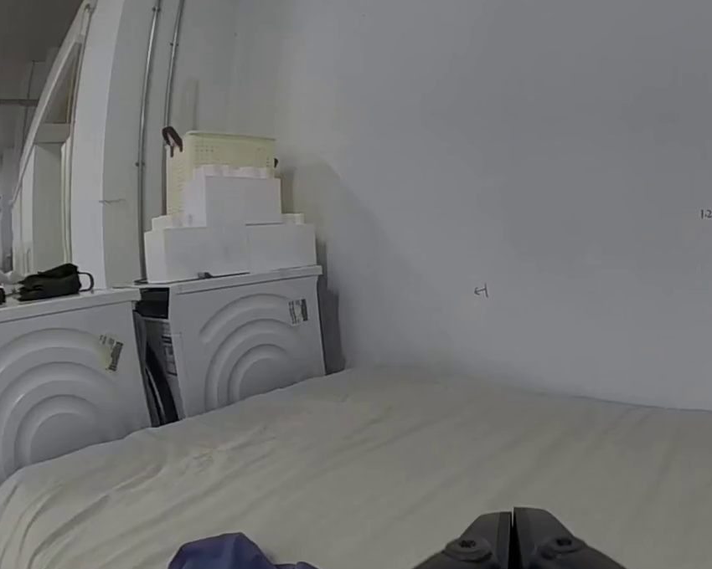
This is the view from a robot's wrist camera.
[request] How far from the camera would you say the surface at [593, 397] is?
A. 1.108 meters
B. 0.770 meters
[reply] A.
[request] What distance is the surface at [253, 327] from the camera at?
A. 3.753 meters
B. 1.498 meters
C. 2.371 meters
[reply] B.
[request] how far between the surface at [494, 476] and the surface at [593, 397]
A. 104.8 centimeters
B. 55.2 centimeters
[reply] B.
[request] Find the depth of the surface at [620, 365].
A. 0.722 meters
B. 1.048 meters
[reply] B.
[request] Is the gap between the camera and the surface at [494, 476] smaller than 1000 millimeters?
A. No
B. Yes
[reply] B.
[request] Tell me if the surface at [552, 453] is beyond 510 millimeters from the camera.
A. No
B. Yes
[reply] B.
